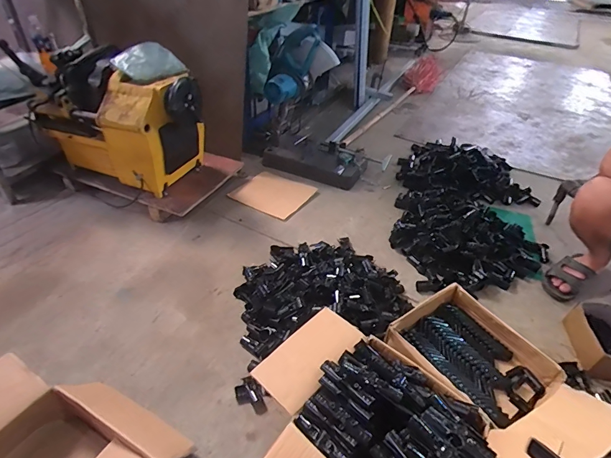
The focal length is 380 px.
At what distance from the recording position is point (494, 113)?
94.83 inches

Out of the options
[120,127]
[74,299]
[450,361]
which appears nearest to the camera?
[450,361]

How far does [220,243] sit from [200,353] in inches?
16.87

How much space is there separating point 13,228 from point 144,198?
0.456 meters

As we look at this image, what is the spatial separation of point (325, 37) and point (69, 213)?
71.59 inches

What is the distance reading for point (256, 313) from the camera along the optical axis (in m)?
1.077

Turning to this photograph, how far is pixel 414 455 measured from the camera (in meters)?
0.682

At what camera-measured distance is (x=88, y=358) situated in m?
0.970

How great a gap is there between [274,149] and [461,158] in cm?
84.8

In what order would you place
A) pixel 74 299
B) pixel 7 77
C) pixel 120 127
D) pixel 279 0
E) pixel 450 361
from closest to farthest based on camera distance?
pixel 450 361
pixel 74 299
pixel 120 127
pixel 7 77
pixel 279 0

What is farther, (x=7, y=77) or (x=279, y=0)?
(x=279, y=0)

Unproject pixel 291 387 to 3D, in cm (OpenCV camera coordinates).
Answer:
(-3.0, 34.2, 81.4)

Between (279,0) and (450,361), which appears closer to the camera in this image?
(450,361)

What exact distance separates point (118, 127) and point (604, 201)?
1.449m

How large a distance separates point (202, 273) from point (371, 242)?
615 millimetres

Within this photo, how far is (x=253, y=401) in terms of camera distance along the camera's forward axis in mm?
913

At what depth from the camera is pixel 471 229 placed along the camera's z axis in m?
1.290

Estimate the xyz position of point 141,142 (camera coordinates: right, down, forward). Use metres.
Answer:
(-0.545, -0.288, 1.256)

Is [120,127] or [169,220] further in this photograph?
[169,220]

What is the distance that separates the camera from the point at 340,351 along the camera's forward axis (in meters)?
0.875

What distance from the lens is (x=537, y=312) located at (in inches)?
47.74

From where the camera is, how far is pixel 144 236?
1317 mm

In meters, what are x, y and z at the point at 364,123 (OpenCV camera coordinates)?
(0.340, -0.610, 2.187)
